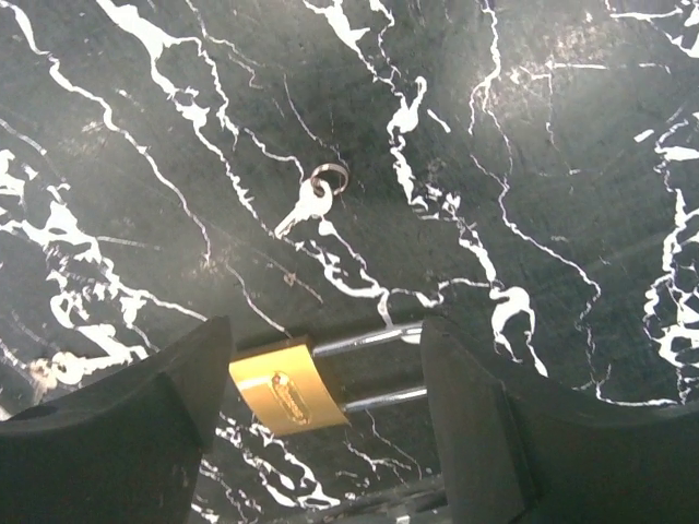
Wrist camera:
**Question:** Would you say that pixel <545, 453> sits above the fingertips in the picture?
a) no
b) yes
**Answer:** a

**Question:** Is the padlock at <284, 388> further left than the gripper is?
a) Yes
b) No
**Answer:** a

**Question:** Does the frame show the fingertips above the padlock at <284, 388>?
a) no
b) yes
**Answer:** b

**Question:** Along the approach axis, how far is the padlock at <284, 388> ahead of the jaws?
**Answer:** 2.4 cm.

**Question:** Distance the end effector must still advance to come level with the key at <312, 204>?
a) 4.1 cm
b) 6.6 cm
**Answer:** b

